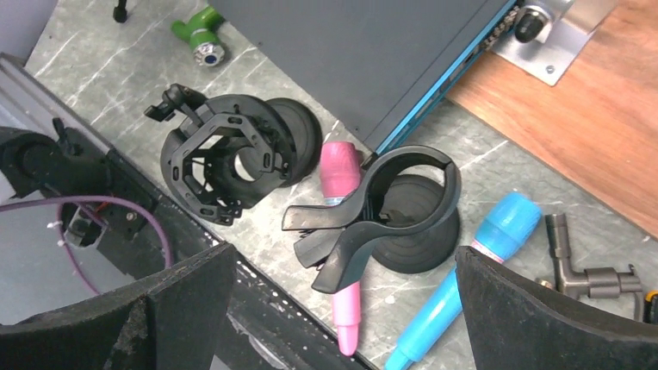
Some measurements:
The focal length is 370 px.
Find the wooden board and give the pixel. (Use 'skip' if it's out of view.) (606, 130)
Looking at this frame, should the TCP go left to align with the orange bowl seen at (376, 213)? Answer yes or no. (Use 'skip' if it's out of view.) skip
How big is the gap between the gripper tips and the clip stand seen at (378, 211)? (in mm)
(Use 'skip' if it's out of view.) Around 72 mm
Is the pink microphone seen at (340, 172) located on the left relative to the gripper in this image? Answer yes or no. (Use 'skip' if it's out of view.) Yes
